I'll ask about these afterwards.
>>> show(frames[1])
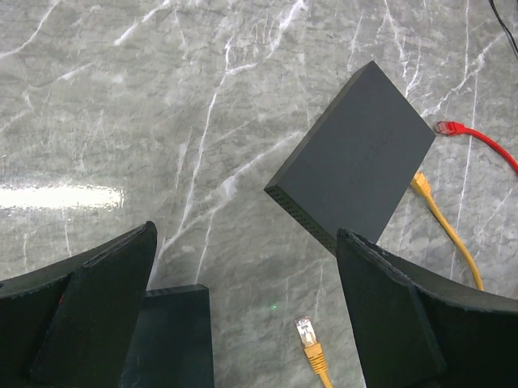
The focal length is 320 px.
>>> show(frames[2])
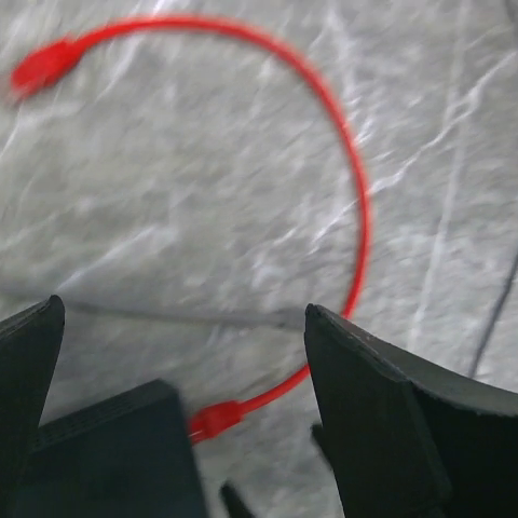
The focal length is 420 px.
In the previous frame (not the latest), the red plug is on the right.
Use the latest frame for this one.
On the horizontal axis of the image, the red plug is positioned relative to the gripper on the left.
